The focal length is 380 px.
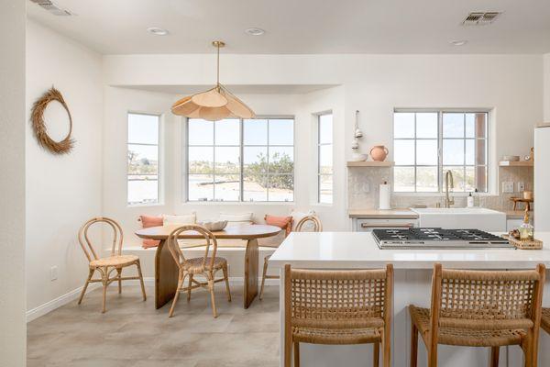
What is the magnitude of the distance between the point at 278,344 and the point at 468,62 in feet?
13.1

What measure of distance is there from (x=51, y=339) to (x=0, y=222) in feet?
7.42

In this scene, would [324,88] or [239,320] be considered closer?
[239,320]

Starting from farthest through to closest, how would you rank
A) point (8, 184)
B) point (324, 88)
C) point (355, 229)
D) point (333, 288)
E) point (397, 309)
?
point (324, 88) → point (355, 229) → point (397, 309) → point (333, 288) → point (8, 184)

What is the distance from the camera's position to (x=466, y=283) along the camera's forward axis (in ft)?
5.35

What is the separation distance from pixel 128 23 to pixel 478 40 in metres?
3.73

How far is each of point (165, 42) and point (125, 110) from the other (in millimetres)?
1099

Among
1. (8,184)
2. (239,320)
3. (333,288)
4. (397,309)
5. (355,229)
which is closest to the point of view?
(8,184)

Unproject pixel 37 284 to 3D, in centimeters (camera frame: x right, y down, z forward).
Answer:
(-233, 99, 375)

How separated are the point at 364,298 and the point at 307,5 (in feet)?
8.78

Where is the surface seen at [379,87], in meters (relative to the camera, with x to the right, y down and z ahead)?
(1.30, -1.19, 4.75)

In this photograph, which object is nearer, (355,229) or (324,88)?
(355,229)

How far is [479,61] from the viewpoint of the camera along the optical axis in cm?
471

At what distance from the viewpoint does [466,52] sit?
462 centimetres

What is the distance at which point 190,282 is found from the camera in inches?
156

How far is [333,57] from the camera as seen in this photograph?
4750mm

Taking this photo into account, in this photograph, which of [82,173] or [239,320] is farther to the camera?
[82,173]

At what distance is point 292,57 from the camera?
15.6 ft

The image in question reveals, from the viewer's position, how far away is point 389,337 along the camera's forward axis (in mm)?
1675

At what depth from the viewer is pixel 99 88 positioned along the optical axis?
4.74 metres

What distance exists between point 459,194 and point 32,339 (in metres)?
4.78

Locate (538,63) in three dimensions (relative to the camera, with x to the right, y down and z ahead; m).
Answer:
(3.22, -1.46, 4.68)

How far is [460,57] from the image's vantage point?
15.4ft
